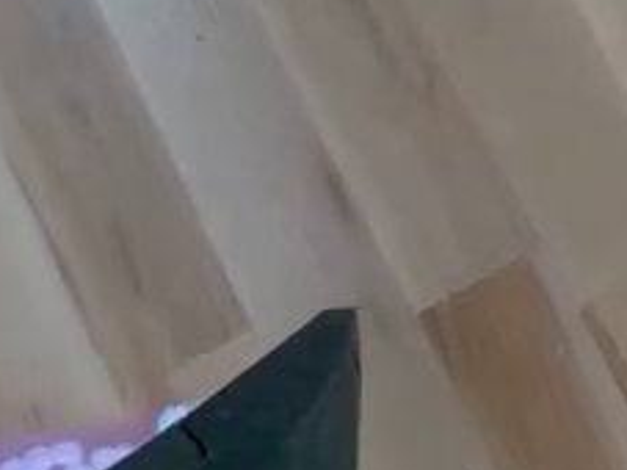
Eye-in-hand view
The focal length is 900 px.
Question: Find the depth of the spot at pixel (410,333).
A. 545 mm B. 268 mm C. 132 mm
Answer: B. 268 mm

Question: Depth of the spot at pixel (9,87) from the viewer?
A. 500 mm B. 284 mm C. 161 mm D. 92 mm
Answer: B. 284 mm

Question: Is the spot at pixel (120,418) more than 700 mm from where the picture was taken?
A. Yes B. No
Answer: B. No

Question: What depth would a depth sensor at the camera report for the spot at pixel (100,89)?
A. 282 mm B. 195 mm C. 134 mm
Answer: A. 282 mm

